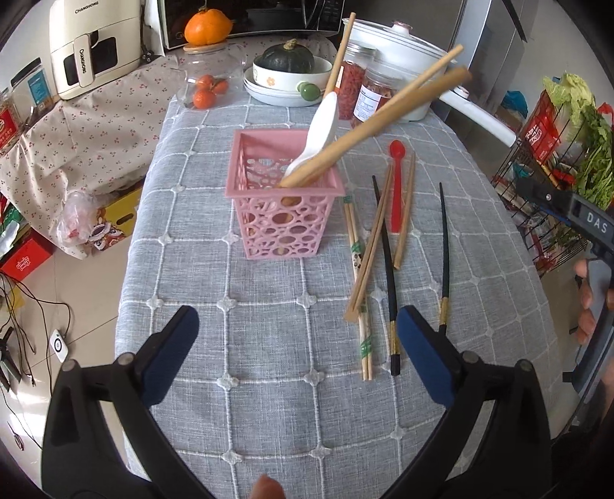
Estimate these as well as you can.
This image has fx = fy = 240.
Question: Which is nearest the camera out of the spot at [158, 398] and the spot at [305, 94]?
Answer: spot at [158, 398]

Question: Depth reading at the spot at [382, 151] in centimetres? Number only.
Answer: 33.7

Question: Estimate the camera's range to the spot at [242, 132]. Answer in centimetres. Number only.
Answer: 17.4

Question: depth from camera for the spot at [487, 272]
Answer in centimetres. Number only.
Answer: 23.8

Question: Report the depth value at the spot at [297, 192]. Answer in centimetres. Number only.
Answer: 14.5

